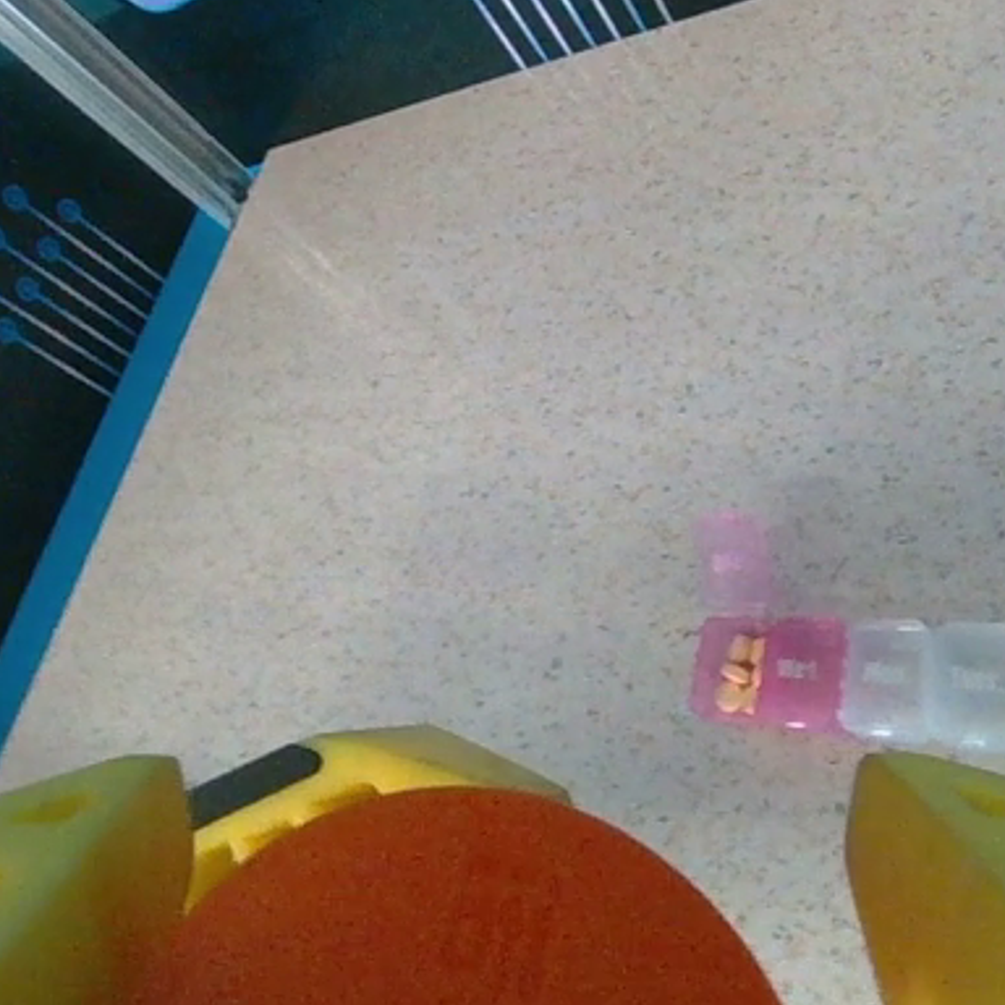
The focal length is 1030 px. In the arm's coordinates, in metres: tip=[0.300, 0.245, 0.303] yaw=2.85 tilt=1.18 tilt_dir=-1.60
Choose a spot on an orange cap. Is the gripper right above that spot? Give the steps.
Orange cap: pixel (475, 917)
Spot straight below the gripper: (518, 809)
Offset right in the image ~ 0.007 m, ignoring height (the point only appears left of the landing spot because of the viewpoint)
Offset up in the image ~ -0.013 m
Image right, in the arm's axes = (cos(yaw), sin(yaw)) = (cos(2.85), sin(2.85)) = (-0.958, 0.287)
Image up, in the arm's axes = (-sin(yaw), cos(yaw)) = (-0.287, -0.958)
Move = offset right * image right + offset up * image up = 0.007 * (-0.958, 0.287) + (-0.013) * (-0.287, -0.958) = (-0.003, 0.014) m
Target = tip + move = (0.300, 0.245) + (-0.003, 0.014) = (0.297, 0.259) m
Length of the move = sqrt((-0.003)**2 + 0.014**2) = 0.014 m
Lined up (within 0.02 m)? 0.014 < 0.02, so yes
